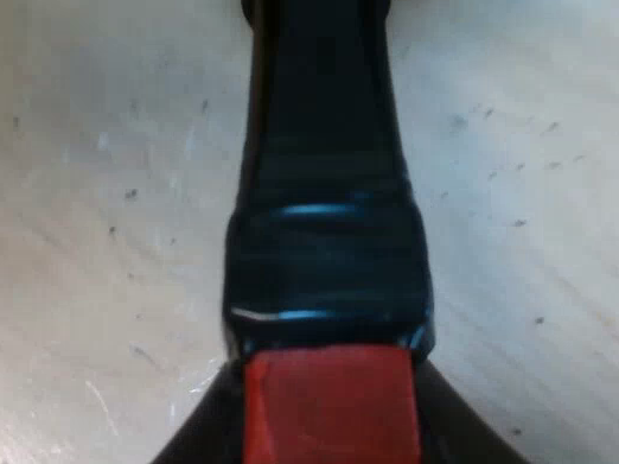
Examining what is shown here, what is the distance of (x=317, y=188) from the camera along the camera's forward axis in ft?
0.335

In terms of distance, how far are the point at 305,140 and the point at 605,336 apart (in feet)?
0.433

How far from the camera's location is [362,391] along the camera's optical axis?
3.45 inches

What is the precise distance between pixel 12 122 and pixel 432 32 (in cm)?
13.5

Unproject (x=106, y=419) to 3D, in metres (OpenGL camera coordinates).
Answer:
(-0.053, -0.049, -0.190)

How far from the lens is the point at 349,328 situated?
3.62 inches

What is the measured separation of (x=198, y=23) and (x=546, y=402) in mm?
157

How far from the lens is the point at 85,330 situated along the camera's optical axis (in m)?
0.199

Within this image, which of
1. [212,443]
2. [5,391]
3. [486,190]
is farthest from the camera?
[486,190]

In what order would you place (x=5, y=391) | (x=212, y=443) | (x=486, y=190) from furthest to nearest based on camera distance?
(x=486, y=190) → (x=5, y=391) → (x=212, y=443)

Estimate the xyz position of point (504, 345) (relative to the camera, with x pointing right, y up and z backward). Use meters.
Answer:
(0.054, -0.031, -0.199)

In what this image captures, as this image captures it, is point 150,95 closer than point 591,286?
No

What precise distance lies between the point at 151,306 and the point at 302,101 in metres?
0.108

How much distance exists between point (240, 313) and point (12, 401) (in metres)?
0.124

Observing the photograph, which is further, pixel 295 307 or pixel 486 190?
pixel 486 190

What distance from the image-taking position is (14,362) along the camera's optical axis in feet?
0.639

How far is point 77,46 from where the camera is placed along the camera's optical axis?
0.234 metres

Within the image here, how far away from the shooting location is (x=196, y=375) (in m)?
0.195

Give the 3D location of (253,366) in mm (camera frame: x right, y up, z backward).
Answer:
(-7, -17, -91)

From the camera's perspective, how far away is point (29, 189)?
215 mm

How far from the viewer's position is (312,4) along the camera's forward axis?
12.3 cm

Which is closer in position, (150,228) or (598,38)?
(150,228)

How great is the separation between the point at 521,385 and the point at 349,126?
11.6 cm
